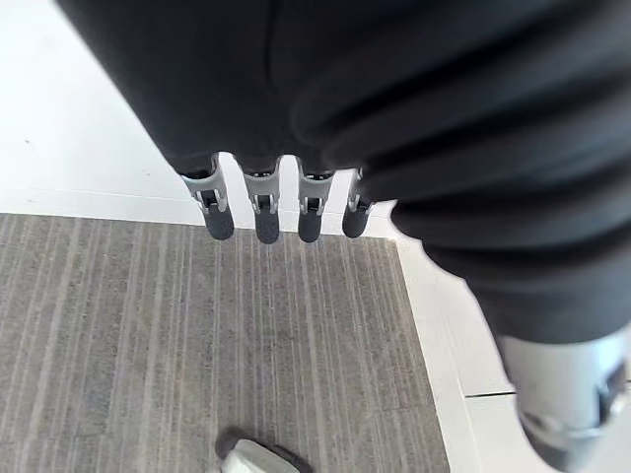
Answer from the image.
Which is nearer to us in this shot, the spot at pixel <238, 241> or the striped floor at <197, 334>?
The striped floor at <197, 334>.

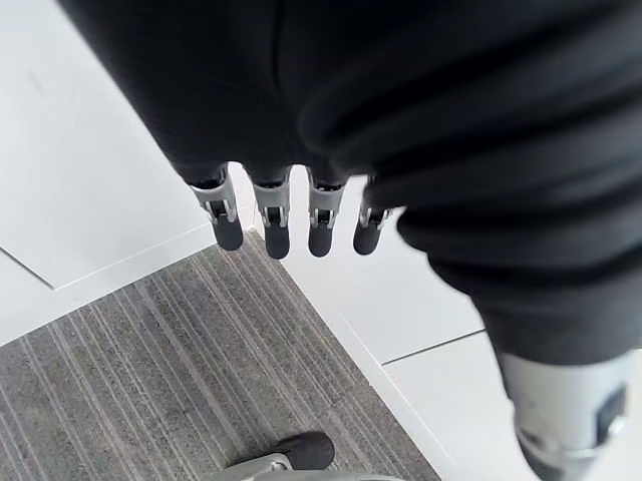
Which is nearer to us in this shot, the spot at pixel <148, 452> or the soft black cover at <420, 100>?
The soft black cover at <420, 100>.

